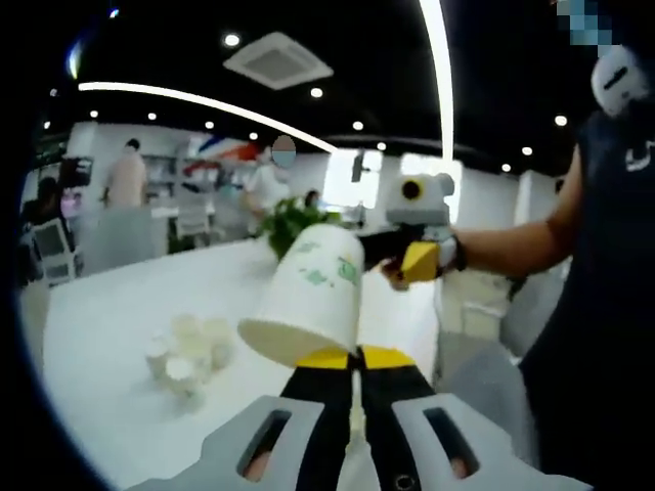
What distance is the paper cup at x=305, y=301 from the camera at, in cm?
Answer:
9.7 centimetres
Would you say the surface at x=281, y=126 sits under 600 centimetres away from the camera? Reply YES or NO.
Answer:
YES
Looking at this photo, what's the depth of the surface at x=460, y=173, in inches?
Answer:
181.6 inches
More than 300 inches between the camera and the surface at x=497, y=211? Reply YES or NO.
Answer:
NO
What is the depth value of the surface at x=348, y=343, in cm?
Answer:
9.4 centimetres
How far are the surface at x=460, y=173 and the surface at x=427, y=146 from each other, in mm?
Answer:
1087 millimetres
